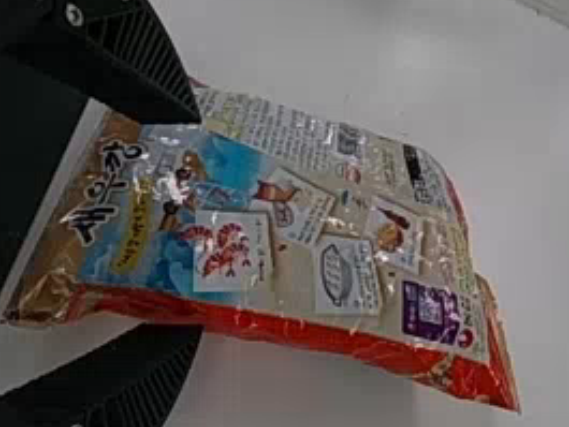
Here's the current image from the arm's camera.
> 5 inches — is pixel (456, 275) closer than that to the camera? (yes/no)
no
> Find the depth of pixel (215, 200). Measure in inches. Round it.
about 8 inches
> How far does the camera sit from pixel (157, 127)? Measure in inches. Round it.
about 9 inches
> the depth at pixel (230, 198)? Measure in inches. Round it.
about 8 inches
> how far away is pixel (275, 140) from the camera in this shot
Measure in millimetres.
about 245 millimetres
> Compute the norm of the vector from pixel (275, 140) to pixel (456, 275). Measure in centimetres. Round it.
about 11 centimetres
